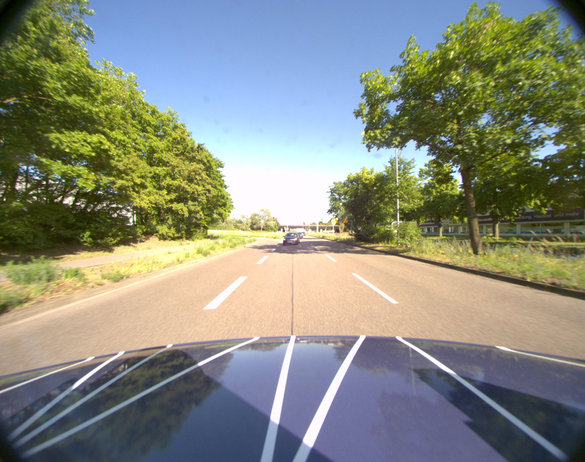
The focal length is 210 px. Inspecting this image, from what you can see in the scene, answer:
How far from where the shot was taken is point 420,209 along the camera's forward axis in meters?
37.3

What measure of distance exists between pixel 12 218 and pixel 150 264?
4999mm

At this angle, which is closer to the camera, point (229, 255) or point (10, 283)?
point (10, 283)

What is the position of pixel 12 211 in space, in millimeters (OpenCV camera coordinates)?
(-9979, -780, 7298)

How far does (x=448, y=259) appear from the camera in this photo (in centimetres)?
861

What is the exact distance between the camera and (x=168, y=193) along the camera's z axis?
55.9ft

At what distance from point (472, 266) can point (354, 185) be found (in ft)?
43.7

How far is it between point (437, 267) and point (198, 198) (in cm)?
1772

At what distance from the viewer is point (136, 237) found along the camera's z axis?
1581 centimetres

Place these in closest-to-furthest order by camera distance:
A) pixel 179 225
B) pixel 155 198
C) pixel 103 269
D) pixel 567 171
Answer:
pixel 103 269 → pixel 155 198 → pixel 179 225 → pixel 567 171

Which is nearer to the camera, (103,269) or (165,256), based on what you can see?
(103,269)

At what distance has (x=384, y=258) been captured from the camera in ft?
37.2

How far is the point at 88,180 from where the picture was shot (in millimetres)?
7270

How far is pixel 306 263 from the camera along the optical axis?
10.4 meters

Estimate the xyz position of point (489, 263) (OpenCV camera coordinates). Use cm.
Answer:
(735, 112, 770)

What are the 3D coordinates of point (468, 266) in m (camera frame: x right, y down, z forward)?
(6.25, 1.20, 7.35)

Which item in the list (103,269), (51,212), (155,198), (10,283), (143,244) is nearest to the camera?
(10,283)

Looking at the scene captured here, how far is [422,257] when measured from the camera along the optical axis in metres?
10.0

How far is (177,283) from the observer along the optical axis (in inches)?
276

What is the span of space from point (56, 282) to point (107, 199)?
8.14 metres

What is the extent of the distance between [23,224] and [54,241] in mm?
2548

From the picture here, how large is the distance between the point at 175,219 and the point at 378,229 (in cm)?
1884

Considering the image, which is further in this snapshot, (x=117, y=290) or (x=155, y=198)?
(x=155, y=198)
